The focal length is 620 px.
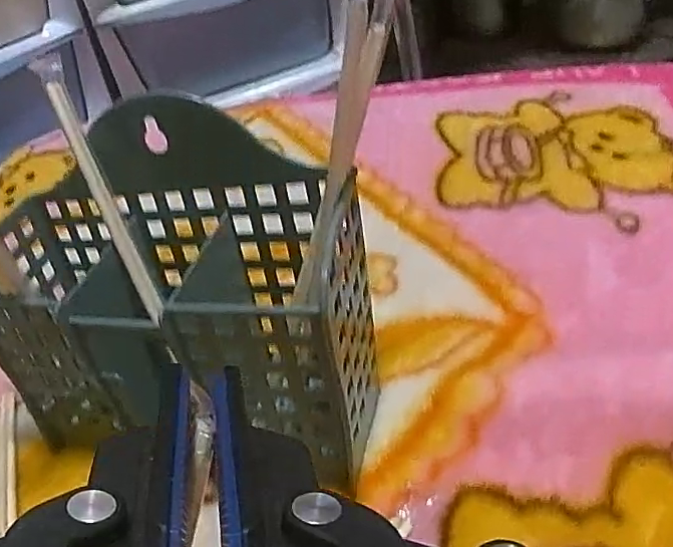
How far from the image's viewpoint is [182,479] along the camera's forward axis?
0.274 feet

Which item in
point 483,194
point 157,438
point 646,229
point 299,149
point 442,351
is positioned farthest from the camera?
point 299,149

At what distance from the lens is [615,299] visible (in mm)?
321

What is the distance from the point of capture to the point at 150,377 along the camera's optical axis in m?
0.250

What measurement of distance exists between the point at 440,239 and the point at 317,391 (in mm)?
195

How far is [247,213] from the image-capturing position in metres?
0.269

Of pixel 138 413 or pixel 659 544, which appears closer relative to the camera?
pixel 659 544

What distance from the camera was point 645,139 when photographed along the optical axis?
1.469 ft

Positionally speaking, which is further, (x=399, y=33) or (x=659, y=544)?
(x=399, y=33)

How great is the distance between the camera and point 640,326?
0.992 feet

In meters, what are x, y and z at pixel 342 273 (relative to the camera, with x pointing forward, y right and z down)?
(0.222, 0.002, 0.000)

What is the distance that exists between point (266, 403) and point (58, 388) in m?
0.109

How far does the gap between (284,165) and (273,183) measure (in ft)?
0.033

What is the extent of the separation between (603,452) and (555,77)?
1.398 ft

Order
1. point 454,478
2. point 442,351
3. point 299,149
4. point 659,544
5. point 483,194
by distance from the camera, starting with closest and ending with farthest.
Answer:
point 659,544 < point 454,478 < point 442,351 < point 483,194 < point 299,149

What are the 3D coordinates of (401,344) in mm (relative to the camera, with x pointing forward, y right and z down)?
(328, 35, 38)

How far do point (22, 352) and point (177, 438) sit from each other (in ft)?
0.667

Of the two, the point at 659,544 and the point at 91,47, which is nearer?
the point at 659,544

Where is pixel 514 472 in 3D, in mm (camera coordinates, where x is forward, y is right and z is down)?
(253, 81, 86)

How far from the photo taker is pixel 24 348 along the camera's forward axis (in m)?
0.254

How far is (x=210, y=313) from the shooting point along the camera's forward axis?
0.693ft

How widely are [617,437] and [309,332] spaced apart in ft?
0.515

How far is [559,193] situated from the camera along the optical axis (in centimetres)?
41.0
